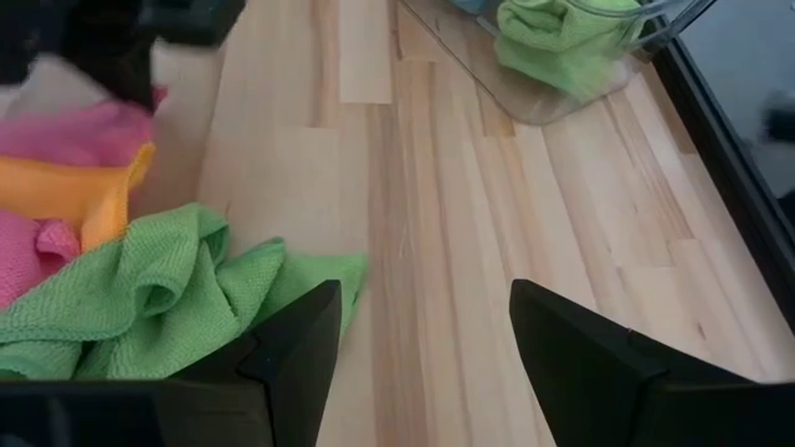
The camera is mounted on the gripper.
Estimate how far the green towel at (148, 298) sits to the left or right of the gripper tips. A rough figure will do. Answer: Left: 5 in
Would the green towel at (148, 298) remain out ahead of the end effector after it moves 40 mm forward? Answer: Yes
